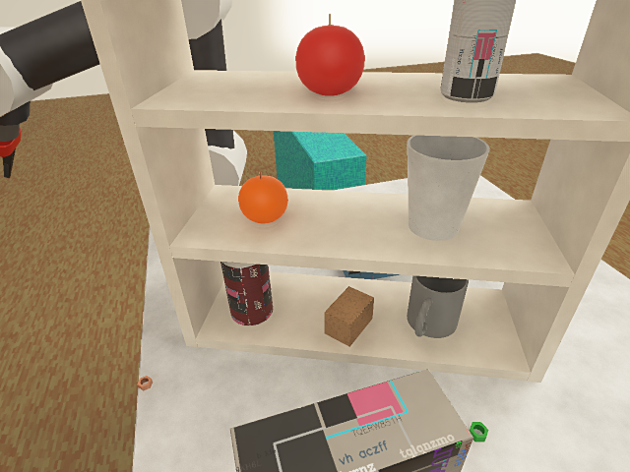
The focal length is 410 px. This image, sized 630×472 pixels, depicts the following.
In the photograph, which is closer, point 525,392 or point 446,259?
point 446,259

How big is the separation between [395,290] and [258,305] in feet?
0.758

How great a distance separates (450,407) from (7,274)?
7.039 ft

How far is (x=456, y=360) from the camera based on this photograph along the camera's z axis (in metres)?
0.556

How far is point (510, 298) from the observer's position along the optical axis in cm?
62.8

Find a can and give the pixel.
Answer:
(248, 292)

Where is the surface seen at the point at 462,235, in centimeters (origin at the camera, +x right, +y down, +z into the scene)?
(18.4, -0.1, 50.5)

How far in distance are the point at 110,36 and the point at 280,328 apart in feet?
1.388

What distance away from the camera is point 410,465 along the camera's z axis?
28.6 cm

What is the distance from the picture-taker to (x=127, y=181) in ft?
8.496

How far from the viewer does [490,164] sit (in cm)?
267.6

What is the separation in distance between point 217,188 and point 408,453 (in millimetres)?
461

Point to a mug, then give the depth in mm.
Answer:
[436, 304], 552 mm

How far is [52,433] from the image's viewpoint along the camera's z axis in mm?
1220

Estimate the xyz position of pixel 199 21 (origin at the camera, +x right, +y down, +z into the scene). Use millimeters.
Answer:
(-162, -301, 566)

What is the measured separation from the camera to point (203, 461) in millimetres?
469

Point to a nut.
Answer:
(481, 429)

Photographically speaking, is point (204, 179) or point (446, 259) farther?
point (204, 179)

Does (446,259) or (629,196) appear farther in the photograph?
(446,259)

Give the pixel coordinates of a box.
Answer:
(348, 316)

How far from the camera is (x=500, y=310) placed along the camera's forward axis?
24.84 inches
